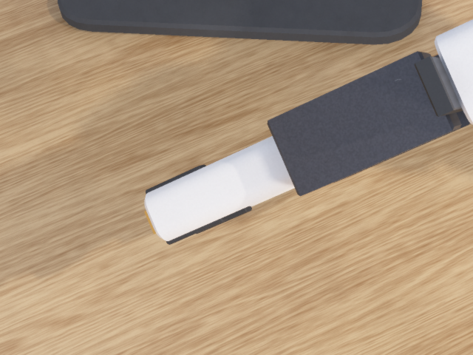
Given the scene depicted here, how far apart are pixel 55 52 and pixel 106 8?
0.040 m

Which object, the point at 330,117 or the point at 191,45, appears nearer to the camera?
the point at 330,117

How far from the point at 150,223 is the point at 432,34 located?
257 millimetres

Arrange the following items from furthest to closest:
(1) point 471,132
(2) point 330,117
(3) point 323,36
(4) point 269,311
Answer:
(3) point 323,36
(1) point 471,132
(4) point 269,311
(2) point 330,117

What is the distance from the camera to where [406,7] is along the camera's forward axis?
2.009ft

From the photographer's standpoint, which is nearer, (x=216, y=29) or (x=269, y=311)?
(x=269, y=311)

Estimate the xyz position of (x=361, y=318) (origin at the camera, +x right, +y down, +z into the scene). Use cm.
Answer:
(5.9, 6.7, 50.3)

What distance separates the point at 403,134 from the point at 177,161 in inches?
9.00

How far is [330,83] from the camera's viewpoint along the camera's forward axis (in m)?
0.595

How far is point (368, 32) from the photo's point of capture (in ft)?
1.979

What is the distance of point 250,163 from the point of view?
39.0 cm

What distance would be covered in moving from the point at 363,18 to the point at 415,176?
11.1 cm

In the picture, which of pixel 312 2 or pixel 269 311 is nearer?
pixel 269 311

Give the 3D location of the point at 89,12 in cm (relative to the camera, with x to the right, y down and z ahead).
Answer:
(-8.8, -9.8, 63.3)

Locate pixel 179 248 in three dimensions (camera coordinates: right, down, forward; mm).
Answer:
(-29, 36, 536)

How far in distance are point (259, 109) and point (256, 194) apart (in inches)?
7.94

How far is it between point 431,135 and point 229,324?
0.186m

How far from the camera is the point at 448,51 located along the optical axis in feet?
1.125

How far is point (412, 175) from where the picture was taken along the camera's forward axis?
55.2 cm

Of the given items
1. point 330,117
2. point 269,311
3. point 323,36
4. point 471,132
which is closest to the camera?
point 330,117

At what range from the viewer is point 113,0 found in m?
0.638

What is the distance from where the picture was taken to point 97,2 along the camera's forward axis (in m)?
0.638

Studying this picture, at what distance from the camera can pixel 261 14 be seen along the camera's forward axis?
619 mm
